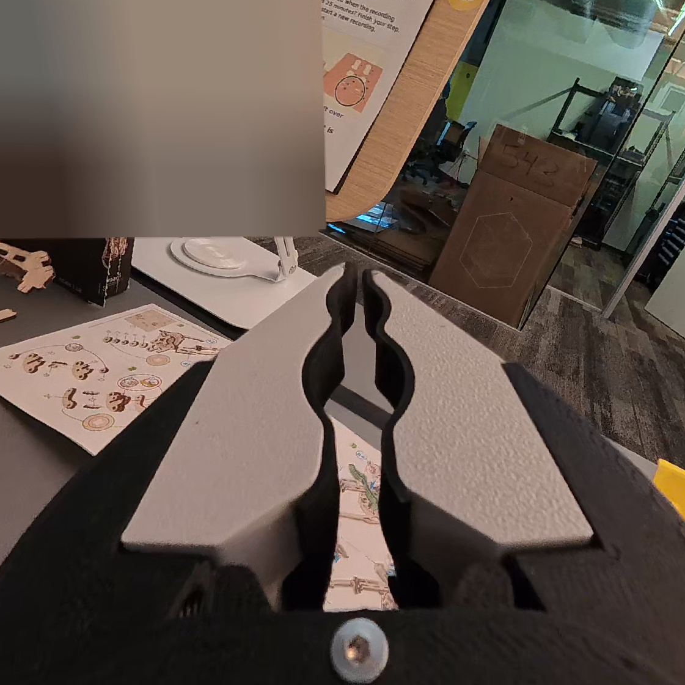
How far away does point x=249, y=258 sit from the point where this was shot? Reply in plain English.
From the viewpoint of this photo, point x=249, y=258 is 0.53 m away.
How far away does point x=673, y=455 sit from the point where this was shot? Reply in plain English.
From the viewpoint of this photo, point x=673, y=455 is 2.06 m away.
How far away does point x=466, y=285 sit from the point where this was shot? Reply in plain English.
From the viewpoint of this photo, point x=466, y=285 is 2.76 m away.
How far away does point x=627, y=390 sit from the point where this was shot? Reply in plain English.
From the viewpoint of this photo, point x=627, y=390 is 2.53 m away.
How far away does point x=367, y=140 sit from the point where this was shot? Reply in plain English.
From the viewpoint of this photo, point x=367, y=140 is 0.34 m away.
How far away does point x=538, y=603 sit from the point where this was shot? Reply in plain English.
From the viewpoint of this photo, point x=538, y=603 is 0.06 m away.
